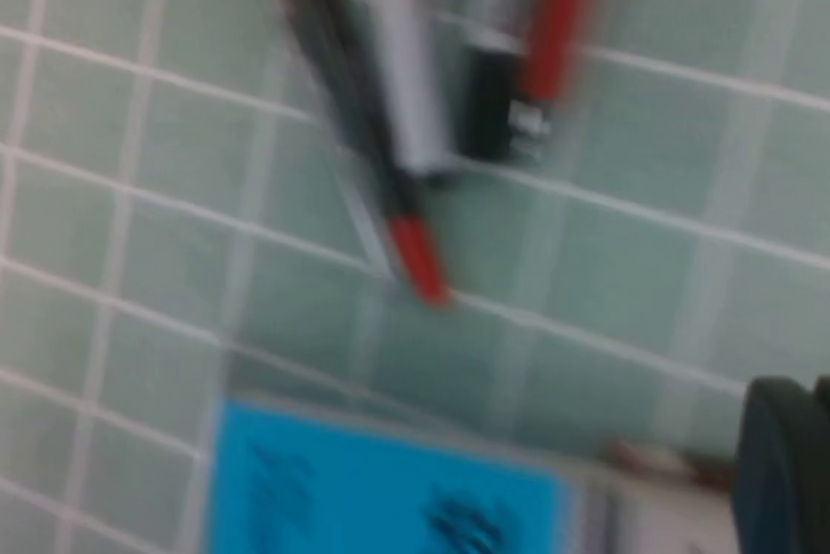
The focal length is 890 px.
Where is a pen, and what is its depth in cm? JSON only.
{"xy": [400, 16], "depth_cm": 26.0}
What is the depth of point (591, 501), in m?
0.241
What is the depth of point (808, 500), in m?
0.086
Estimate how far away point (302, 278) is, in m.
0.292
